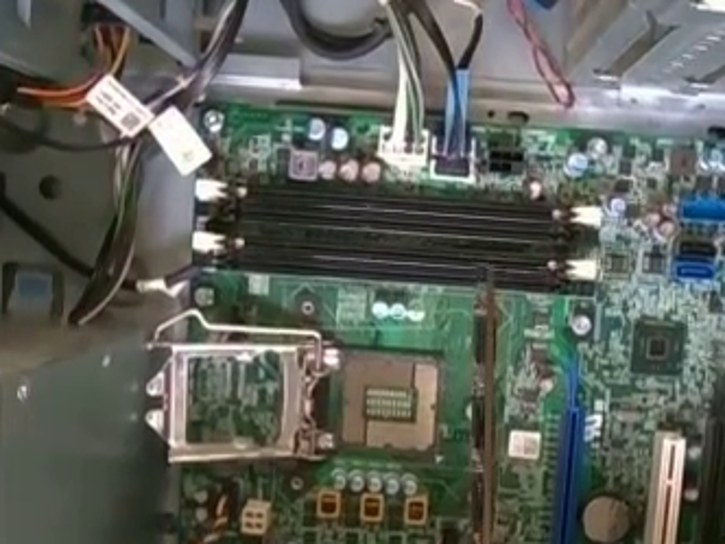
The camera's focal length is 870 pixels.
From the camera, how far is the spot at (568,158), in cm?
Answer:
34.4 centimeters
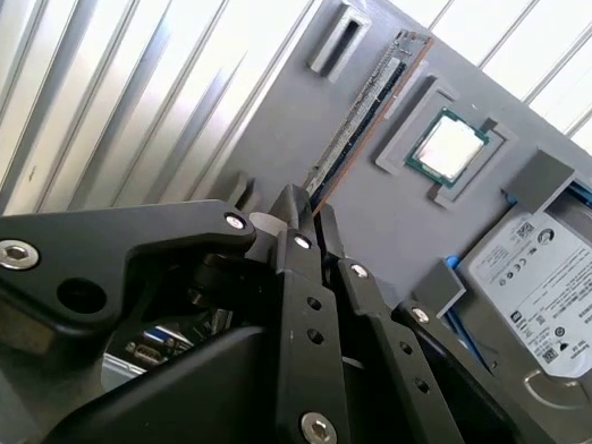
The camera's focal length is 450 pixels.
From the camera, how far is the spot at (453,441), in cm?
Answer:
7.2 centimeters
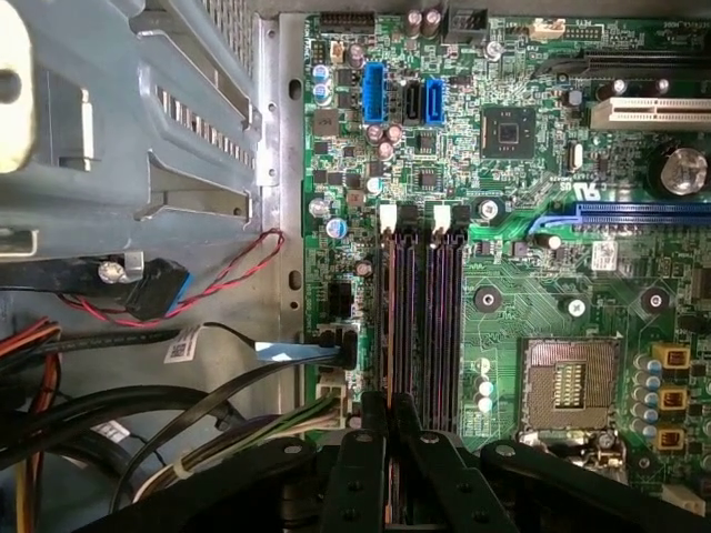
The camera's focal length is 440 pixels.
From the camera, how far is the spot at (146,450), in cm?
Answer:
15.9 centimeters
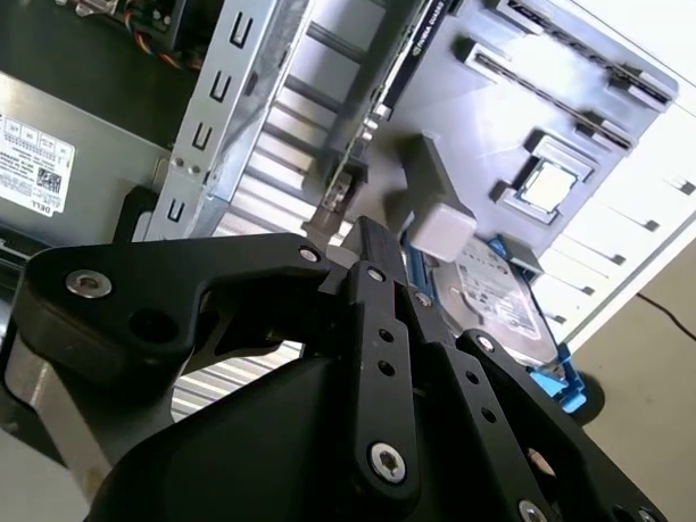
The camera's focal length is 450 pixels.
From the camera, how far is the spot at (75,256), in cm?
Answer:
7.5 centimeters
